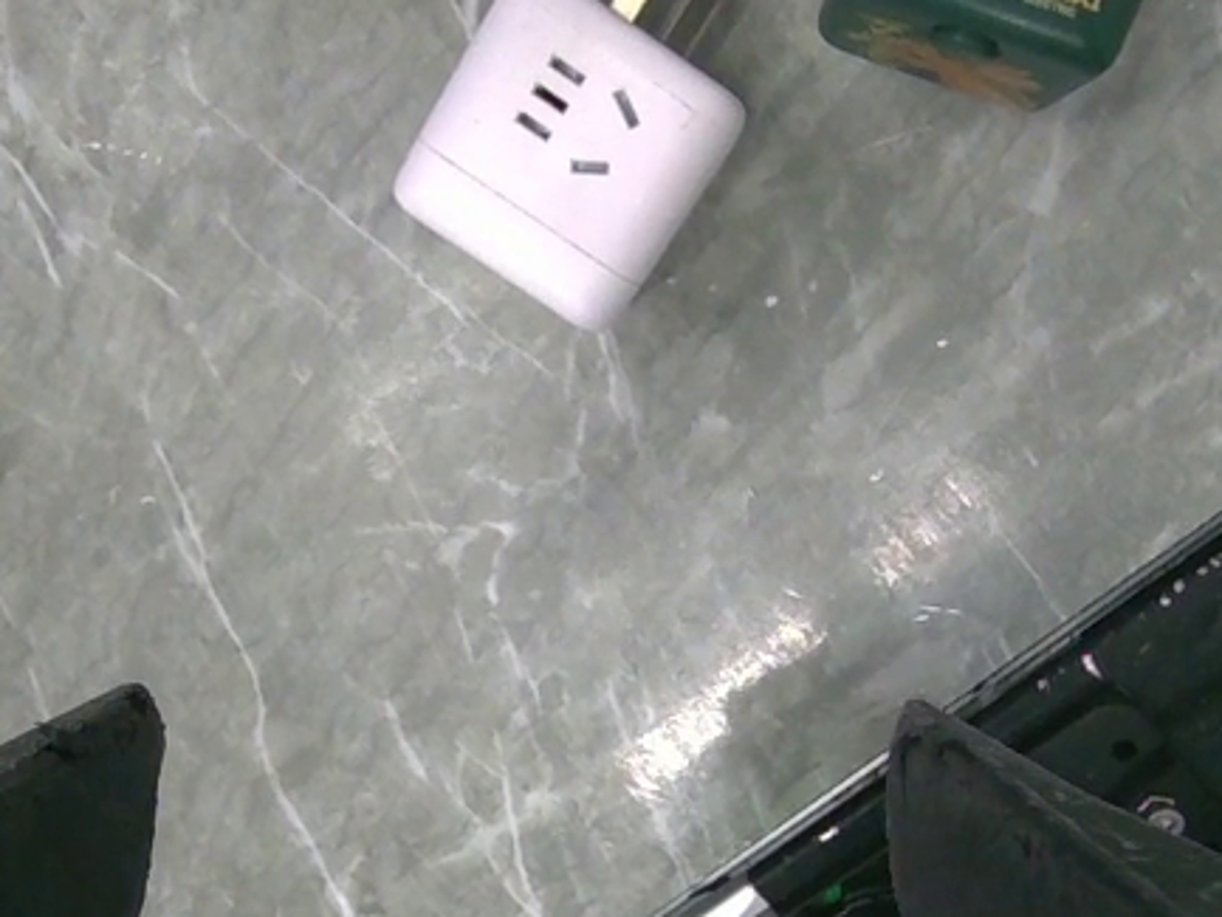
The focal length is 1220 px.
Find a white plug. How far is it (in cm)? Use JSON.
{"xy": [579, 131], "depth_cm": 25.1}
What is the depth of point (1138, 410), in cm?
30.8
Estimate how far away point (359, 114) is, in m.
0.310
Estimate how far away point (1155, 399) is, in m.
0.307
